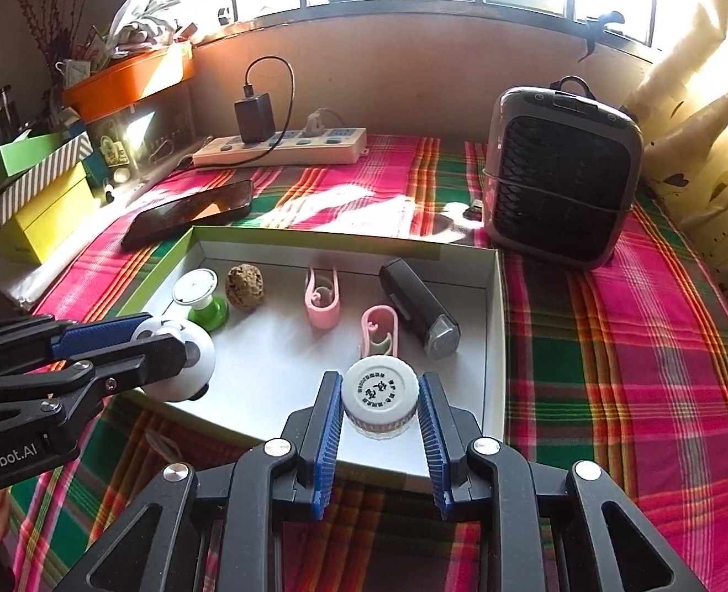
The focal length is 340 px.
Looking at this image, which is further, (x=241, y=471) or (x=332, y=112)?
(x=332, y=112)

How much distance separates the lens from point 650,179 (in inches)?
13.86

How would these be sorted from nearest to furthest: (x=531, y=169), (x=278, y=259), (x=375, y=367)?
(x=375, y=367), (x=531, y=169), (x=278, y=259)

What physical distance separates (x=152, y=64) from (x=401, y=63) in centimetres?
40.6

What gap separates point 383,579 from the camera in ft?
0.374

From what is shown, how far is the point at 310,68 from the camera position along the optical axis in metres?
0.467

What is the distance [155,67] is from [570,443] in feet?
2.250

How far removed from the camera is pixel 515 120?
192 millimetres

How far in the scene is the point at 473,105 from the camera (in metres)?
0.437

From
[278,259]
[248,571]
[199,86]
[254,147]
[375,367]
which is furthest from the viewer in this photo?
[199,86]

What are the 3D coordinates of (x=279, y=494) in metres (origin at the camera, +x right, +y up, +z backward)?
(-0.020, -0.045, -0.067)

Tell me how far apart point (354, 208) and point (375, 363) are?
230 millimetres

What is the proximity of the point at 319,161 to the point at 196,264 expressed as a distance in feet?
0.704

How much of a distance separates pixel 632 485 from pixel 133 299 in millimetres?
337

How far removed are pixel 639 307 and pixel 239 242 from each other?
0.330 metres

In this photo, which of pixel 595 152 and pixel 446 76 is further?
pixel 446 76

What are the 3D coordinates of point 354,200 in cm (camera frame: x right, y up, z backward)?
(-0.9, 9.5, -33.1)

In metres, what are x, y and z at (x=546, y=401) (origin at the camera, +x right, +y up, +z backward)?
(0.104, -0.061, -0.169)

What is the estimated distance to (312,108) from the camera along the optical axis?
1.689 ft

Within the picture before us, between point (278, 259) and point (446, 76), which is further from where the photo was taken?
point (446, 76)

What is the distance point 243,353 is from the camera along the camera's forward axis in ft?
0.681

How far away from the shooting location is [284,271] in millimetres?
257

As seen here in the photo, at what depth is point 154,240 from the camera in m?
0.313
